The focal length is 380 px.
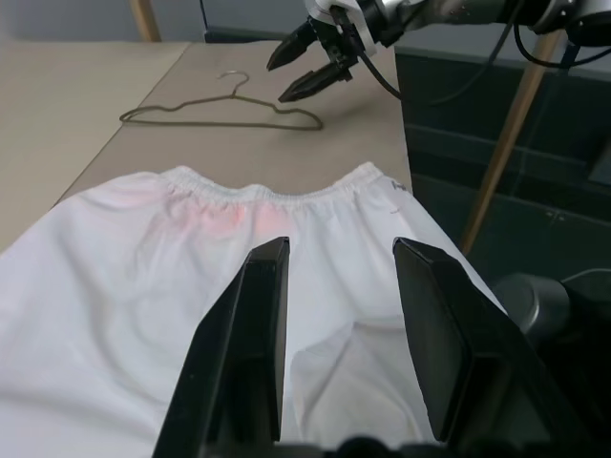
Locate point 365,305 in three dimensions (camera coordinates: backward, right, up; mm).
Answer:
(-294, 48, -59)

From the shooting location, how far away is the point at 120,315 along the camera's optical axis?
0.936ft

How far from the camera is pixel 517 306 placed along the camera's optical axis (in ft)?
1.388

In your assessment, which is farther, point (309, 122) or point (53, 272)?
point (309, 122)

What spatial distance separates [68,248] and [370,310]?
0.265 metres

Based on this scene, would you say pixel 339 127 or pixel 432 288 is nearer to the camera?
pixel 432 288

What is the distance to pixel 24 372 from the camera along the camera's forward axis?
258 mm

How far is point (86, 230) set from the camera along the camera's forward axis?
0.342 metres

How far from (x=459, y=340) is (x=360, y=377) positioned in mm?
210

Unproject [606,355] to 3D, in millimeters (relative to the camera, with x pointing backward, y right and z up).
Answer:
(-359, 293, -121)

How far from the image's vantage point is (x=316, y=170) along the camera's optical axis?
1.422 feet

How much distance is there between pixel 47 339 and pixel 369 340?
0.776ft

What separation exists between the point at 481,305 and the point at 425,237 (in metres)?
0.263

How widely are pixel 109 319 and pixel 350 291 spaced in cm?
18.6

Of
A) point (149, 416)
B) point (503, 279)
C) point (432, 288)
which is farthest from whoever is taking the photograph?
point (503, 279)

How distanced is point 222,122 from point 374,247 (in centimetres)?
30.1

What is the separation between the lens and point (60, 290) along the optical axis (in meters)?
0.301

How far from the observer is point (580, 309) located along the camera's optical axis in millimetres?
400

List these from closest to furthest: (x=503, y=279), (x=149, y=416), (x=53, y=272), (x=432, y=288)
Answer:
(x=432, y=288) → (x=149, y=416) → (x=53, y=272) → (x=503, y=279)

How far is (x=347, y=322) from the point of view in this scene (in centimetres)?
28.5

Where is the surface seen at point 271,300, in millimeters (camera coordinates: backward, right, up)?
(-70, -6, -13)

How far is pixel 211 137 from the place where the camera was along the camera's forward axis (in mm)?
494

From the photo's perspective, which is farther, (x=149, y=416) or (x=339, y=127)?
(x=339, y=127)
